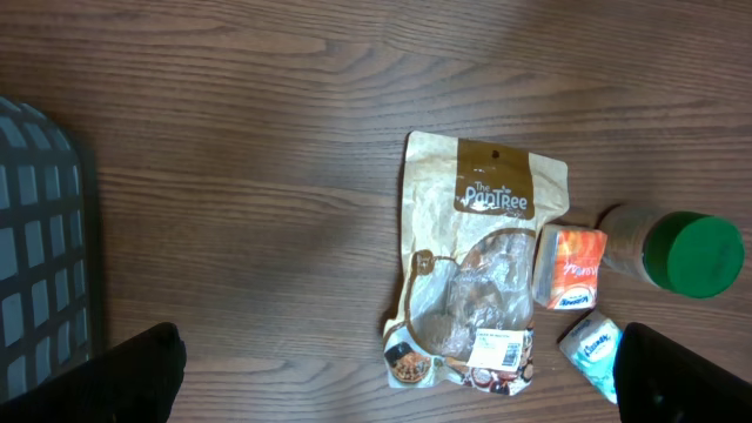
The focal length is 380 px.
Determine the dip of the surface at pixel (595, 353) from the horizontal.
approx. 15 deg
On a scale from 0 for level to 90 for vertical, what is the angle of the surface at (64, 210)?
approx. 79 deg
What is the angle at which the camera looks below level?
approx. 80 deg
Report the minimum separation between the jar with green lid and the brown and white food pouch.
approx. 40 millimetres
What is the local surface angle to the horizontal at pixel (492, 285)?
approx. 3 deg
